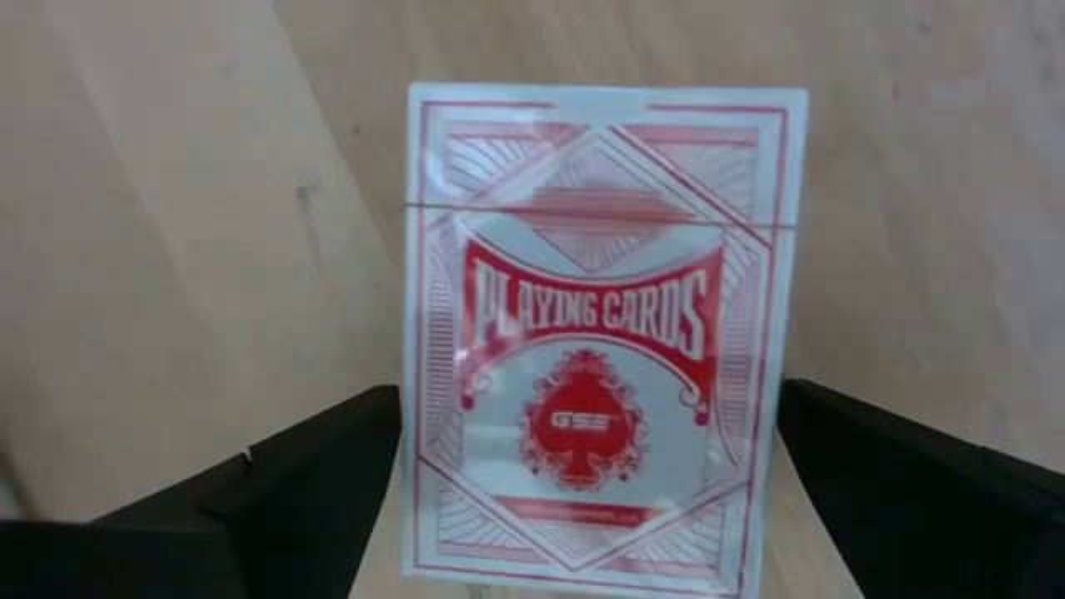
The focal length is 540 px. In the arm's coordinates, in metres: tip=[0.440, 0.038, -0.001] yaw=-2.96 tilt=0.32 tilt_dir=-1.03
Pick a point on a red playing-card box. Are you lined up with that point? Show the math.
Red playing-card box: pixel (601, 333)
Going straight down, the gripper lands at: (586, 399)
Gap right in the image ≈ 0.003 m
Gap up in the image ≈ 0.015 m
Image right, in the arm's axes = (cos(yaw), sin(yaw)) = (cos(-2.96), sin(-2.96)) = (-0.984, -0.181)
Image up, in the arm's axes = (-sin(yaw), cos(yaw)) = (0.181, -0.984)
Move = gap right · image right + gap up · image up = 0.003 · (-0.984, -0.181) + 0.015 · (0.181, -0.984) = (0.000, -0.015) m
New position = tip + move = (0.440, 0.038) + (0.000, -0.015) = (0.440, 0.023) m
Length of the move = √(0.000² + (-0.015)²) = 0.015 m
Lined up (within 0.02 m)? 0.015 < 0.02, so yes
